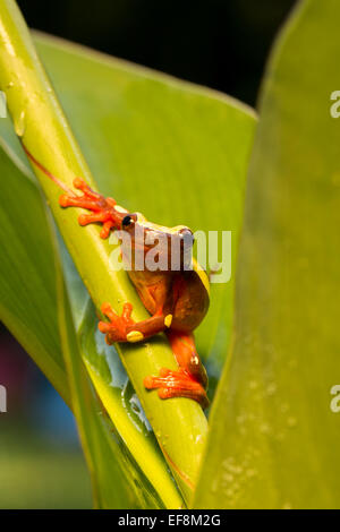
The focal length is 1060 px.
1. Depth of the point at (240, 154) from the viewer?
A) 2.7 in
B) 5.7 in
B) 5.7 in
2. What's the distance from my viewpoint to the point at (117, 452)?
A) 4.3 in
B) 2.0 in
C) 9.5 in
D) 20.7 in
A) 4.3 in
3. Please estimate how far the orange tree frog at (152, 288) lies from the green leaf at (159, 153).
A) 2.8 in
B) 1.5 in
B) 1.5 in
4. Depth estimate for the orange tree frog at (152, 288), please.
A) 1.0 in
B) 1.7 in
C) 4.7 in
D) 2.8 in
C) 4.7 in
